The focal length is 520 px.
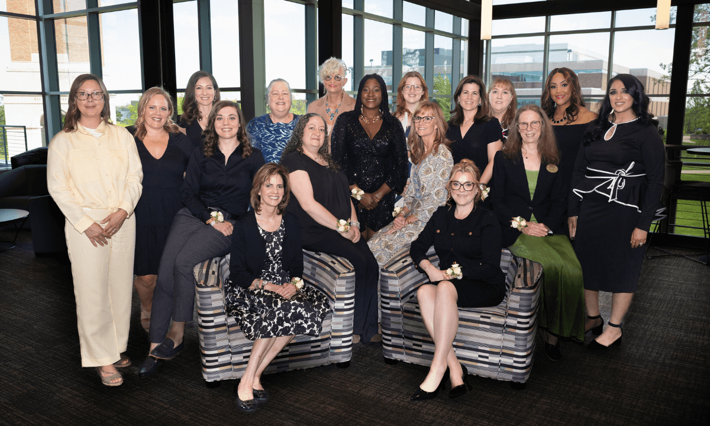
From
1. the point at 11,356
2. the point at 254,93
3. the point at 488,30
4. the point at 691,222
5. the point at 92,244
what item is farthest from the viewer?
the point at 691,222

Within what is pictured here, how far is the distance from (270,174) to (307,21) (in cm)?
699

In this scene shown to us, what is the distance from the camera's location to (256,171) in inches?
133

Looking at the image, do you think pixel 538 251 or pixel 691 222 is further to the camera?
pixel 691 222

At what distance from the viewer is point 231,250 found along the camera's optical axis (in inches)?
118

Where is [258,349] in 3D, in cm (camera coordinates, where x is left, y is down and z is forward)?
(54, 76, 288)

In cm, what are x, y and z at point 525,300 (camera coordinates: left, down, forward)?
(-97, 50, 294)

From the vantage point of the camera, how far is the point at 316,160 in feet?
11.4

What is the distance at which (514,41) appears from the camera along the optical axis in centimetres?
1086

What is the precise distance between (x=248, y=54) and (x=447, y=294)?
6707 mm

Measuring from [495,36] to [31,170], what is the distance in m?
9.05

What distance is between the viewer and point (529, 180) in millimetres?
3480

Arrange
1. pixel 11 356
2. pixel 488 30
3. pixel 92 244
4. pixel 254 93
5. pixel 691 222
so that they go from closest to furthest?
pixel 92 244
pixel 11 356
pixel 488 30
pixel 254 93
pixel 691 222

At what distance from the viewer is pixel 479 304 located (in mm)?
2994

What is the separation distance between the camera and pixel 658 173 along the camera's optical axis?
11.1 feet

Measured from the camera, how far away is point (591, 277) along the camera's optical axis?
11.9 feet

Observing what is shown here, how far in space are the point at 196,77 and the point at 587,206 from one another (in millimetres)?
3003

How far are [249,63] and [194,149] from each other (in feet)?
17.6

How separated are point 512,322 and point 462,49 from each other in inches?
442

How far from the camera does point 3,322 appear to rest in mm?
4094

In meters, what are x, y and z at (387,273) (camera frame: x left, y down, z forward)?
(-0.20, 0.38, 3.23)

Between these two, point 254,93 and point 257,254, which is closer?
point 257,254

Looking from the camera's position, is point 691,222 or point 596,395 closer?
point 596,395
